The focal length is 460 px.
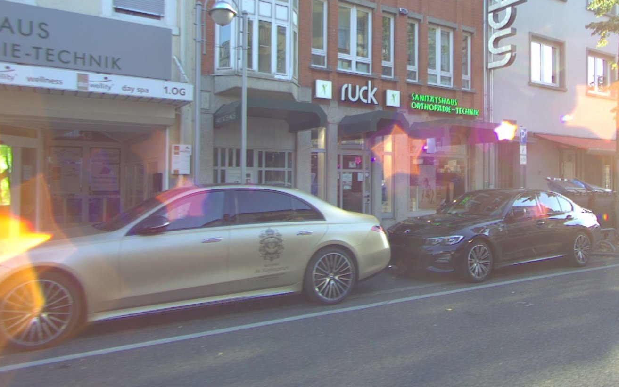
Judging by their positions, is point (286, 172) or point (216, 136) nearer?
point (216, 136)

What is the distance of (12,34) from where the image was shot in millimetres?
6942

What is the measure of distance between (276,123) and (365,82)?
8.44ft

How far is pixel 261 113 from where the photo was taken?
411 inches

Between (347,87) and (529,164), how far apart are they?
767 centimetres

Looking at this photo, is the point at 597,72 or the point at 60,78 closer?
the point at 60,78

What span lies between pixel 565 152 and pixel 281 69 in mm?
11572

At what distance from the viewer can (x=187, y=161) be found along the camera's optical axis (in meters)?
9.45

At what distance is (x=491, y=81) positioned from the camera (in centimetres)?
1426

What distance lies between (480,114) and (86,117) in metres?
10.7

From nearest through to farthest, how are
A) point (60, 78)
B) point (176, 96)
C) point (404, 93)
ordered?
1. point (60, 78)
2. point (176, 96)
3. point (404, 93)

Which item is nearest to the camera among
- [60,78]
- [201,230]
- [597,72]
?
[201,230]

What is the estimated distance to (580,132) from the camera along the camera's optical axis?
16629 millimetres

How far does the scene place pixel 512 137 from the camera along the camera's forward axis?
14.3m

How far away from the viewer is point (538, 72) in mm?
15741

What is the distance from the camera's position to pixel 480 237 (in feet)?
23.6

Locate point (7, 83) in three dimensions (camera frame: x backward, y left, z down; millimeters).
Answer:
(-7446, 4845, -1696)

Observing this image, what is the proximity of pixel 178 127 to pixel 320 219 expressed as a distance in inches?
183

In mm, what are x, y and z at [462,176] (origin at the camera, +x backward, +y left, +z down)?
(-13815, -4572, -490)

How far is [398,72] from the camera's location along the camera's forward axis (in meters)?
12.2

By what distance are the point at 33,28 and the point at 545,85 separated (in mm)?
15030

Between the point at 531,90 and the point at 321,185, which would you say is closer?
the point at 321,185

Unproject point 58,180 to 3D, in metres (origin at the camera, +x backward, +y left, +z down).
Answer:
(-13.18, 7.08, -0.36)
